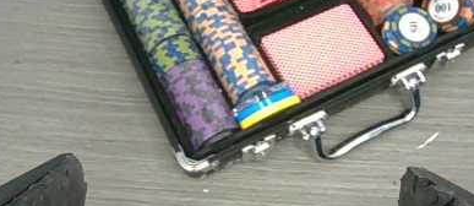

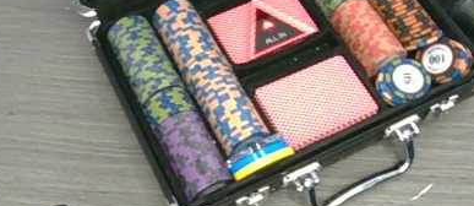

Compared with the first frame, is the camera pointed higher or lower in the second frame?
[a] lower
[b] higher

[b] higher

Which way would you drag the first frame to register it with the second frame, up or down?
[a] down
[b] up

[a] down

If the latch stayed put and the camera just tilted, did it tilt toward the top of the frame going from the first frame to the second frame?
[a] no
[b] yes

[b] yes

